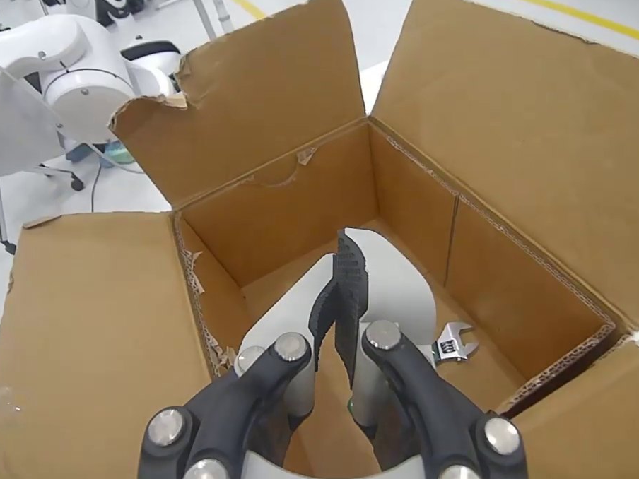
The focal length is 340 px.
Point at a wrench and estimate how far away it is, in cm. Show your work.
Pixel: (453, 344)
Edge pixels: (450, 322), (457, 360)
Size in pixels = √((457 - 450)² + (360 - 322)²) = 39 px
Physical size ≈ 4.1 cm
Depth = focal length × physical size / size in pixels = 340 × 4.1 / 39 = 35.7 cm
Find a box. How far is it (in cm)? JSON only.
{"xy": [525, 131], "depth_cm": 22.0}
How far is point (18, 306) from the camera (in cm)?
22.1
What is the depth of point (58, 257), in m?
0.257
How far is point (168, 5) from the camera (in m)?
3.347
